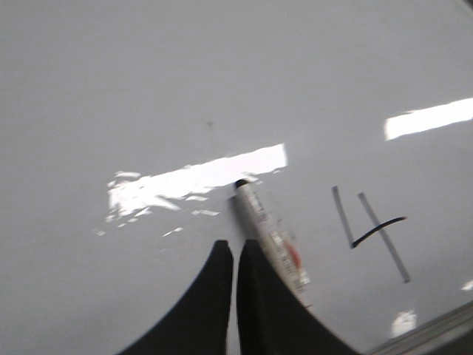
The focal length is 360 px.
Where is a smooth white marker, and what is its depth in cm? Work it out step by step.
Pixel: (275, 240)
Edges: (239, 179), (302, 290)
Size in the image = √((302 − 239)² + (290 − 179)²) = 128 px
Actual size ≈ 9.9 cm
Depth = focal length × actual size / size in the image = 360 × 9.9 / 128 = 27.8 cm
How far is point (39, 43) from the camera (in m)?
0.330
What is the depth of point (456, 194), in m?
0.355
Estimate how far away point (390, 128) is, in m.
0.380
